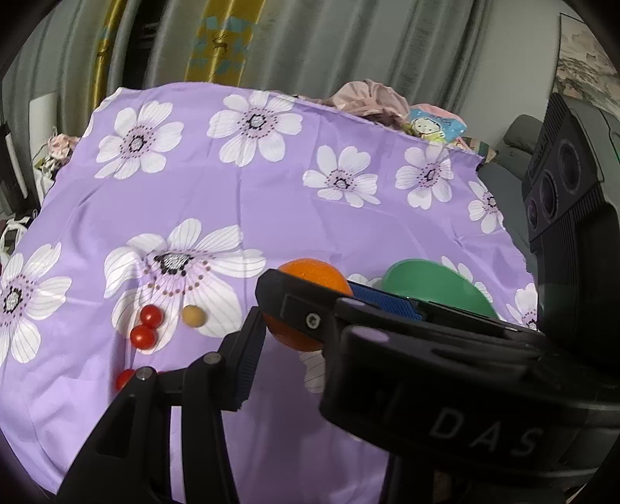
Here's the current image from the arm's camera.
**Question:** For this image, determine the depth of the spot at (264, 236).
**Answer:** 0.372 m.

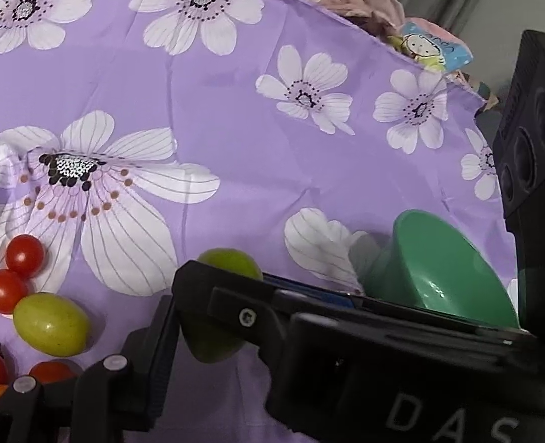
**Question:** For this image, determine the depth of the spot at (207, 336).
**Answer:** 0.096 m.

